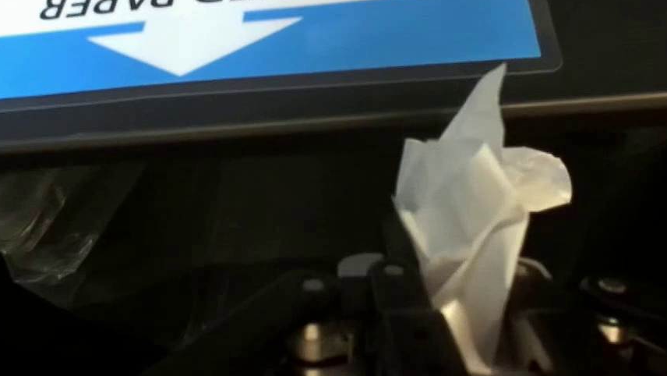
Estimate how far from the lens the bin seen at 262,195 is. In millimeters, please. Digits only. -> 622
Estimate the distance from the camera to the crumpled paper seen at 467,211. In millimeters, please. Digits only. -> 137
Guess how far the surface at 195,282 is from the lens. In millimeters, please. Digits only. -> 580
The bin seen at 262,195 from the glossy blue-and-white label seen at 402,31, distance in millimeters? Digits only. -> 419
How far into the scene is the glossy blue-and-white label seen at 402,31, counting from the camera in millimeters? Digits only. -> 222
nearer the camera? the surface at 626,111 or the surface at 30,50 -> surface at 626,111
